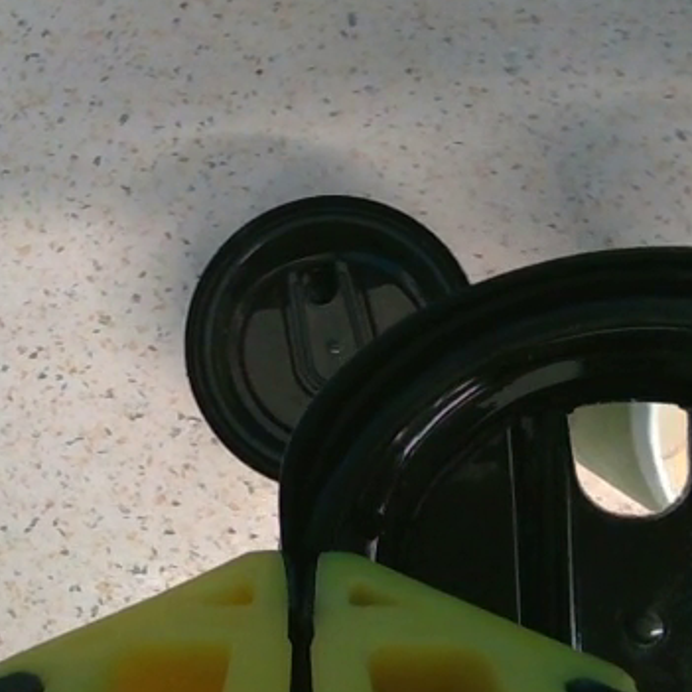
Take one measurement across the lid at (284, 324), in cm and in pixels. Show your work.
Actual span ≈ 8.5 cm
Opposite edges: (201, 409), (397, 212)
Span in the image = sqrt((397 - 201)^2 + (409 - 212)^2) = 278 px
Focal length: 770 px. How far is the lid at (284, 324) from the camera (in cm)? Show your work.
Distance = focal length * actual span / span in the image = 770 * 8.5 / 278 = 23.5 cm
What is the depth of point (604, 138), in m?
0.297
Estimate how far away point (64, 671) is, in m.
0.063
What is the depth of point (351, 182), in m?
0.292
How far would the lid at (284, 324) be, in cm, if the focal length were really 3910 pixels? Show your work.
Distance = focal length * actual span / span in the image = 3910 * 8.5 / 278 = 119.6 cm
